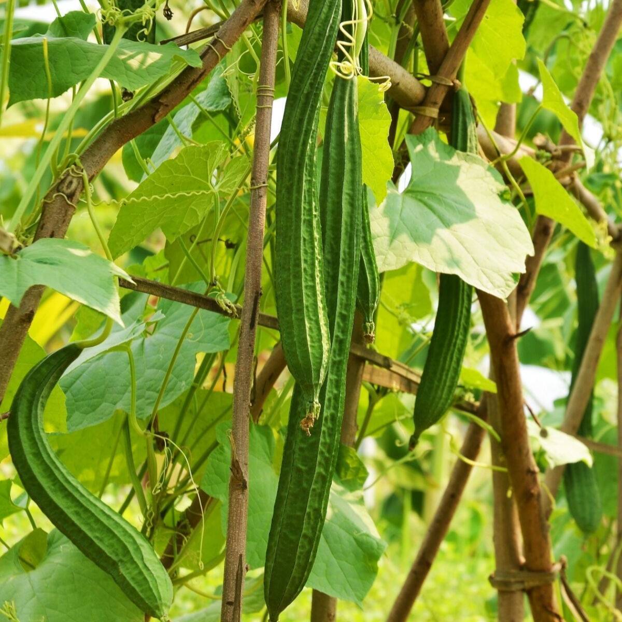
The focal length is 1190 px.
Physically, the long ridged green gourd at (449, 305) is about 0.330 meters in length.
The green leaf at (83, 64) and the twig at (251, 326) sit about 0.240 meters from each other.
Looking at the twig at (251, 326) and the yellowing leaf at (374, 138), the camera sits closer to the twig.
